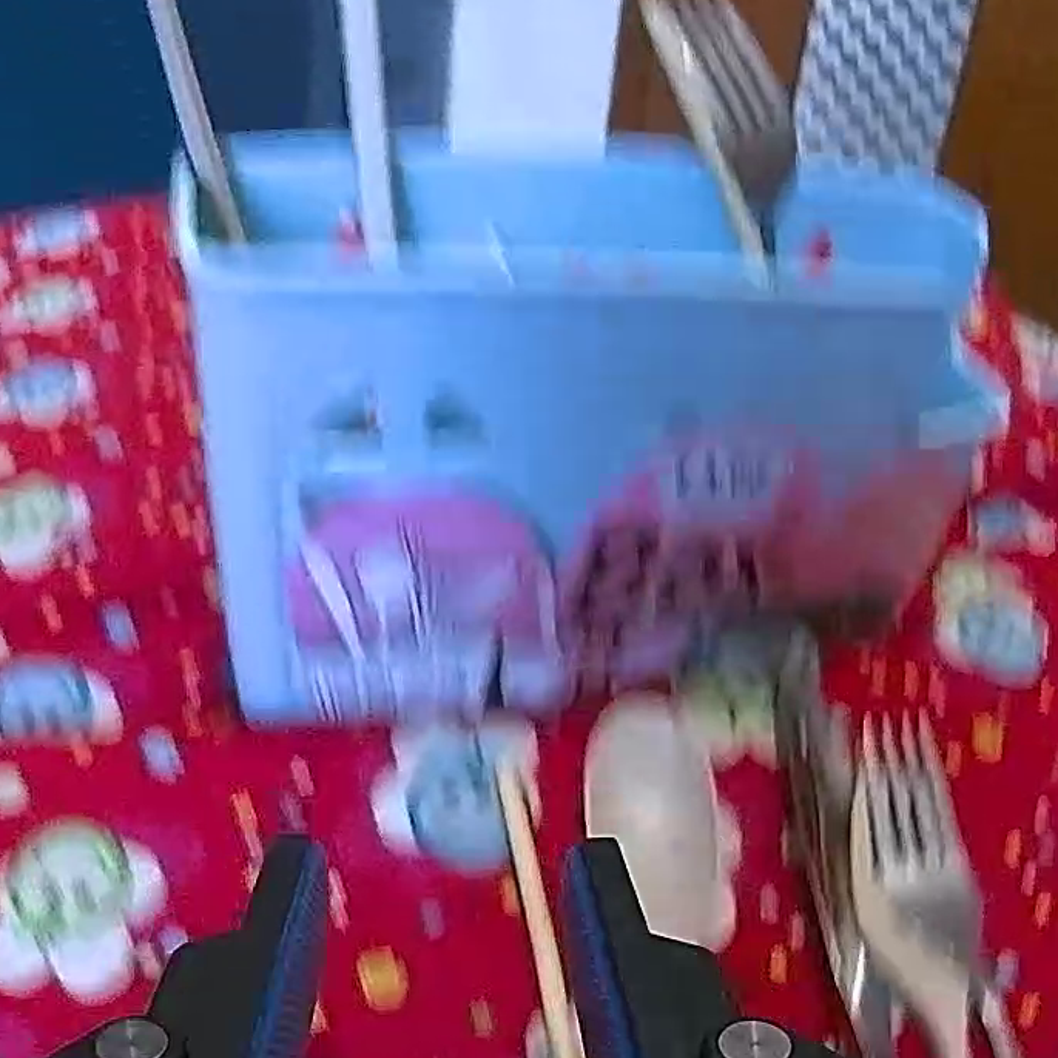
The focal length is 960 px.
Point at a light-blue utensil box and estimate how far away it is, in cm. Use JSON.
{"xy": [514, 461], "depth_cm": 17.0}
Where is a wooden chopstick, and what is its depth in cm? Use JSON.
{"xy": [514, 782], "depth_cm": 20.3}
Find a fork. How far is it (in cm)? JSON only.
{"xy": [736, 107], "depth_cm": 18.9}
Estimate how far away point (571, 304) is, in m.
0.149
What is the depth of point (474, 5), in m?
1.368
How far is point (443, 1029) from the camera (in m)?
0.164
